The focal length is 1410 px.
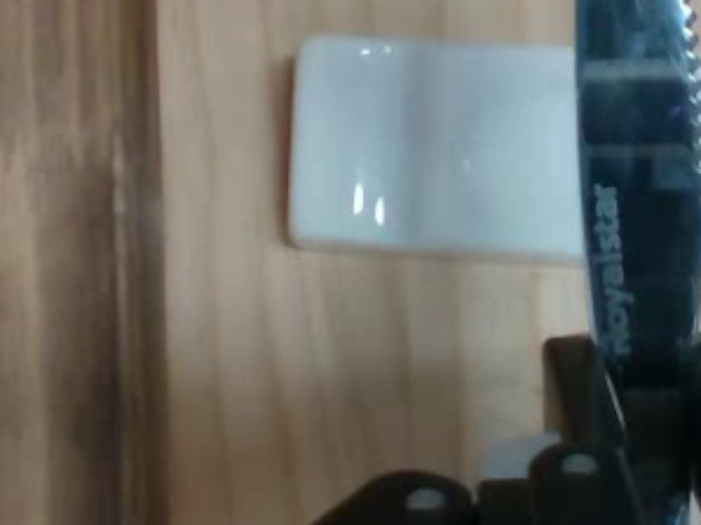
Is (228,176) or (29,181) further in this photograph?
(228,176)

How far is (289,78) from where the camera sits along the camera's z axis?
1.010ft

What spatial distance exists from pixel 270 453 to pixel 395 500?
0.521ft

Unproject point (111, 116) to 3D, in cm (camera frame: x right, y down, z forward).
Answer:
(-3.4, -2.1, 20.2)

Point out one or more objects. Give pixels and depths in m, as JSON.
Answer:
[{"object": "knife", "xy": [636, 137], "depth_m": 0.178}]

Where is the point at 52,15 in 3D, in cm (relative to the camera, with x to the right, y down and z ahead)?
(-4.2, -3.5, 20.6)

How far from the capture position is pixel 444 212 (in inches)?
11.14

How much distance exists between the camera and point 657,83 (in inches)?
6.90

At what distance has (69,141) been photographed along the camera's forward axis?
0.203 metres

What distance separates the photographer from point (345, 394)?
0.298 meters

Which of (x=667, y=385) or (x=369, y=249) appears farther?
(x=369, y=249)

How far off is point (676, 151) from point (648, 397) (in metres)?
0.033

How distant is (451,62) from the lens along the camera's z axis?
0.282 m

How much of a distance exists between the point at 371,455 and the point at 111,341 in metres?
0.109

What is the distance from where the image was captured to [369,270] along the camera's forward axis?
300 mm

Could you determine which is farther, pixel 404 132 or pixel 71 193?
pixel 404 132

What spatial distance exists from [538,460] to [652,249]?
4.2 cm

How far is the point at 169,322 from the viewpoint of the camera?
1.007 feet
